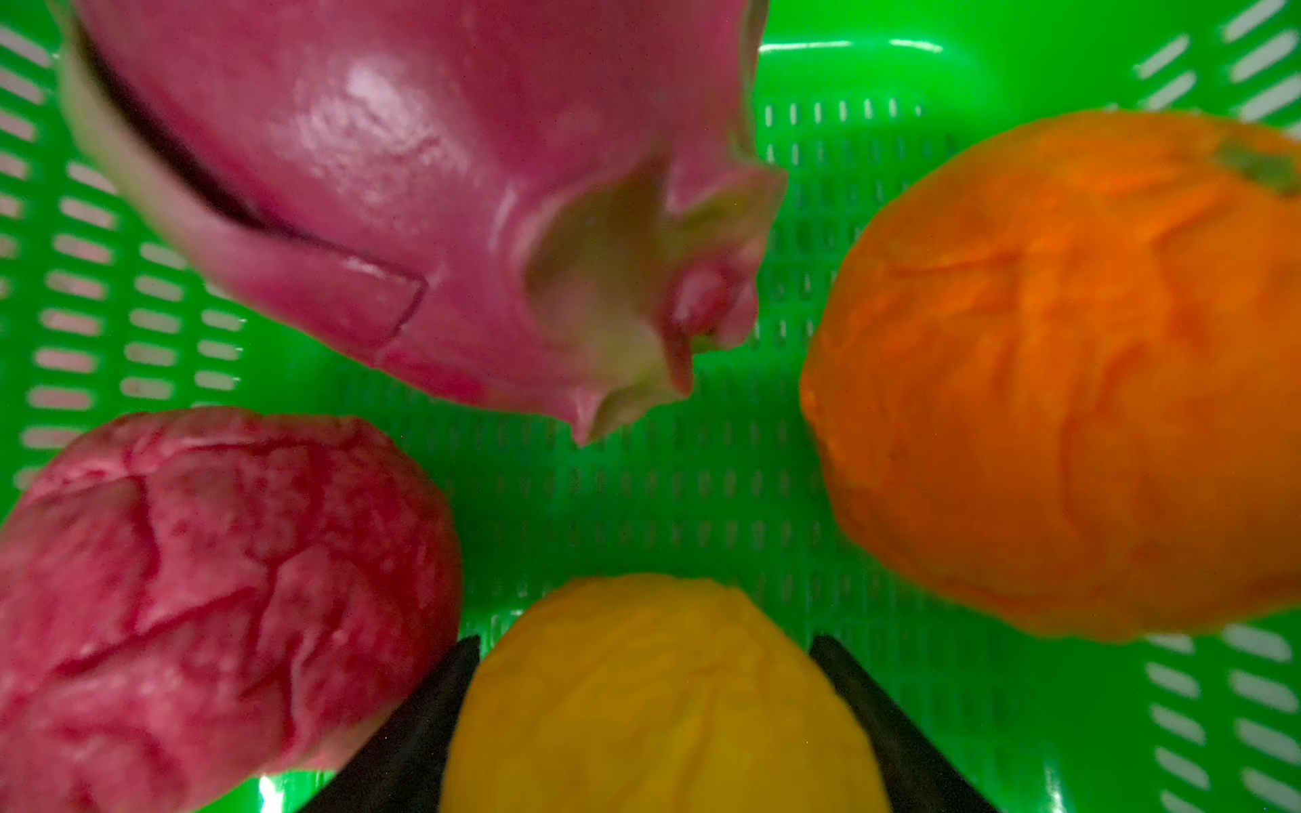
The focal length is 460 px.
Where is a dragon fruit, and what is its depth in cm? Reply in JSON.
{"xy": [476, 184], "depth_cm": 4.7}
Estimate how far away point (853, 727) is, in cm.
6.9
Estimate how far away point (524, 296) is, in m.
0.053
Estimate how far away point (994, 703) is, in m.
0.106
